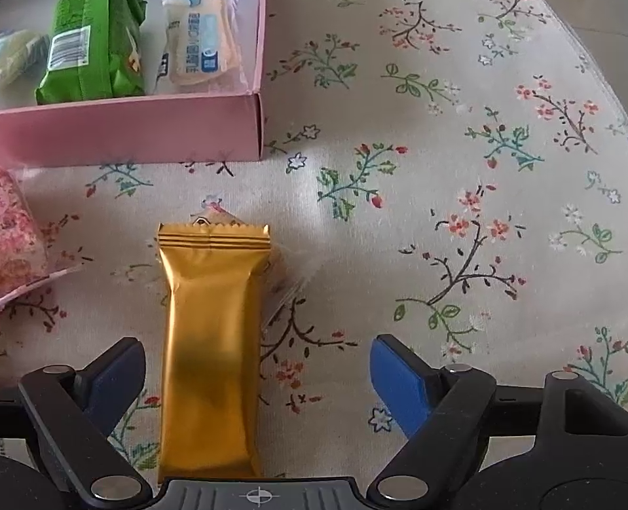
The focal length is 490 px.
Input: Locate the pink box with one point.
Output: (x=63, y=136)
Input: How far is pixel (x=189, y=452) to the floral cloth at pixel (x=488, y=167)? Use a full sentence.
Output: Between pixel (x=189, y=452) and the floral cloth at pixel (x=488, y=167), the distance is 18.8 cm.
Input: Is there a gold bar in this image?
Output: Yes.
